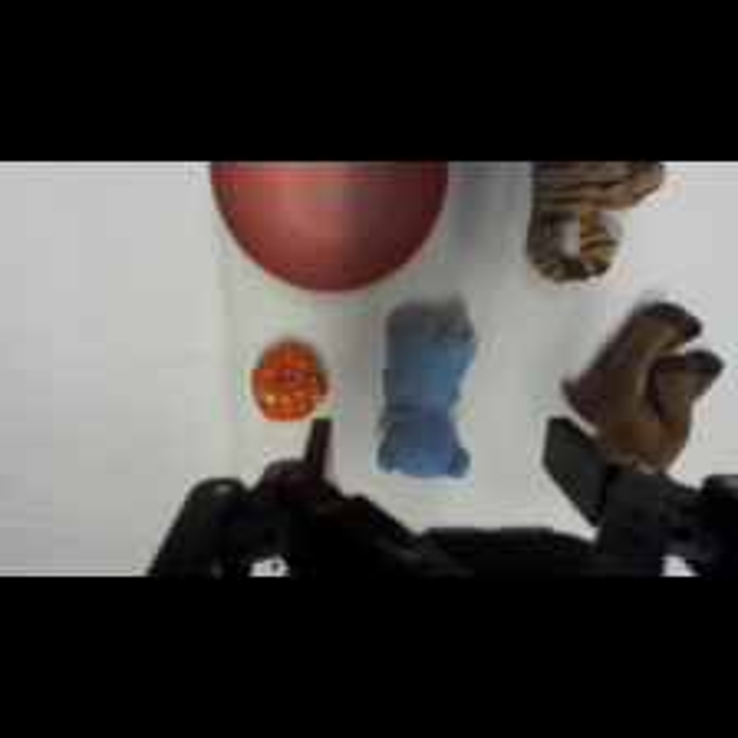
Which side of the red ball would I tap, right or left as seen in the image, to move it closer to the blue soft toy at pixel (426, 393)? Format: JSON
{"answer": "left"}
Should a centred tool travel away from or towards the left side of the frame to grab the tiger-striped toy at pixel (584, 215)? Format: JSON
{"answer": "away from"}
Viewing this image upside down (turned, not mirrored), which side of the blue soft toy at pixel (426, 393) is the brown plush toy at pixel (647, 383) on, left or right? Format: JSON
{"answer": "left"}
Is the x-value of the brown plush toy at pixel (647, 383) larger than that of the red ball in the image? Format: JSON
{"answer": "yes"}
